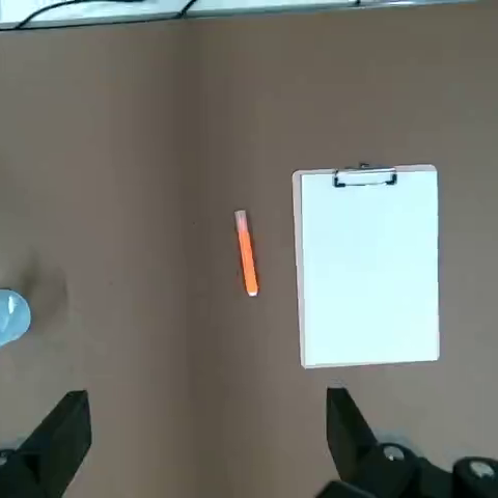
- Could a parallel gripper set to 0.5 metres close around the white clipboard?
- yep
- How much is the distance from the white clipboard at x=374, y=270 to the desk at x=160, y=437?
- 0.430 metres
